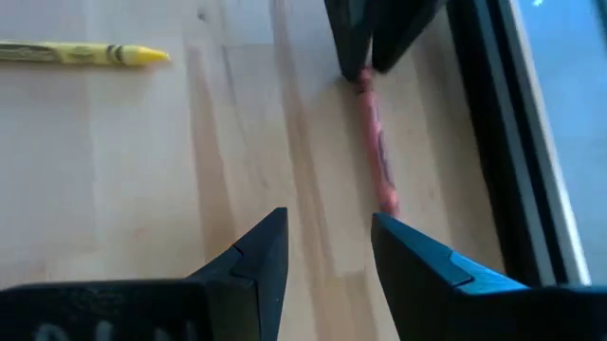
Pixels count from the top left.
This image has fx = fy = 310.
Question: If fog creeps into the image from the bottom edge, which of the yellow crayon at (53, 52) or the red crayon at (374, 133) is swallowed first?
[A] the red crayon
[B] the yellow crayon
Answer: A

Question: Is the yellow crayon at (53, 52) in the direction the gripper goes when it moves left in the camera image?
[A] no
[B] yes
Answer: B

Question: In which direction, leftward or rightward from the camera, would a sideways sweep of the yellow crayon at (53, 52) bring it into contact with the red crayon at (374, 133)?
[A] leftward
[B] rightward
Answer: B

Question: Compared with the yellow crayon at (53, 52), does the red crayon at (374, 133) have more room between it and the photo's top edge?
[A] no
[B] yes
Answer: B

